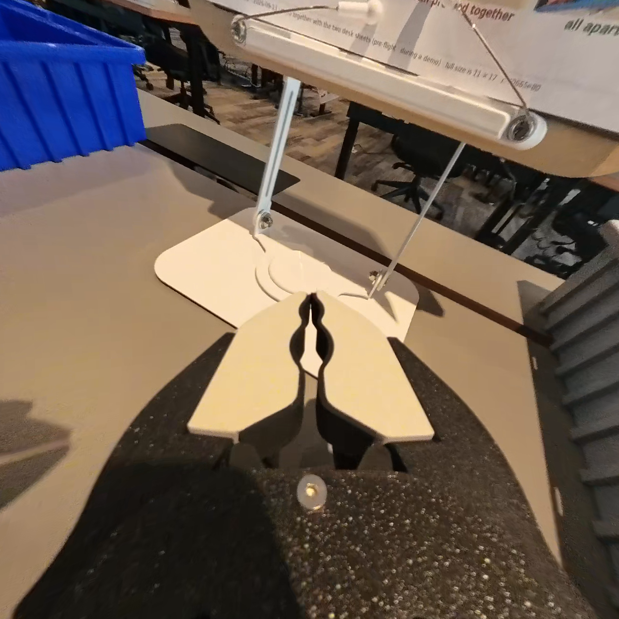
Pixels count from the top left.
What's the distance to the spot at <37, 216> from the camera position (centimeters)? Return JSON.
Answer: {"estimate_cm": 24.0}
Please identify which of the spot at <123, 225> and the spot at <431, 289> is nearest the camera. Return JSON.
Answer: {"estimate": "spot at <123, 225>"}
Depth estimate for the blue bin @ <63, 87>, please. (in centimeters) Return JSON.
Answer: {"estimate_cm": 28.0}
What margin of depth does the spot at <156, 69> have over the spot at <272, 321> (centimeters)? Return JSON.
Answer: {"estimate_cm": 334.3}
